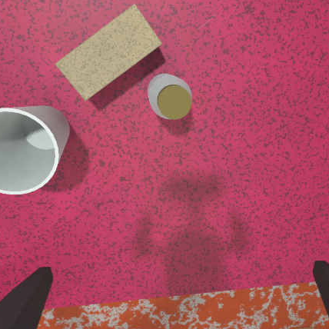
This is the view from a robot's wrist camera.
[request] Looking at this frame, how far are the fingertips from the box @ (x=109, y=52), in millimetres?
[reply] The gap is 256 millimetres.
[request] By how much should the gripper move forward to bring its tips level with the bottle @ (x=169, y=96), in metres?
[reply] It's 0.186 metres.
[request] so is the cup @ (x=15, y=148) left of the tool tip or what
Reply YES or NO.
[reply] YES
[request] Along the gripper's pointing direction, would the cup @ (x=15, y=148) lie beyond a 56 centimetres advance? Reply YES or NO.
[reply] NO
